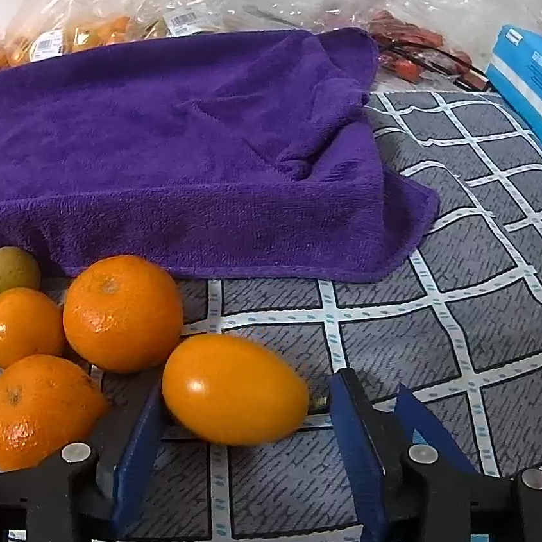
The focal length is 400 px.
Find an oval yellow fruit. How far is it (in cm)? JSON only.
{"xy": [233, 391], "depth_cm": 10.0}
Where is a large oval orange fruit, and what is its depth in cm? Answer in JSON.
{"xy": [43, 403], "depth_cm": 9.1}
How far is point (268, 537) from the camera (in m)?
0.090
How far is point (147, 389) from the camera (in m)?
0.102
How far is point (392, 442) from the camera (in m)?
0.080
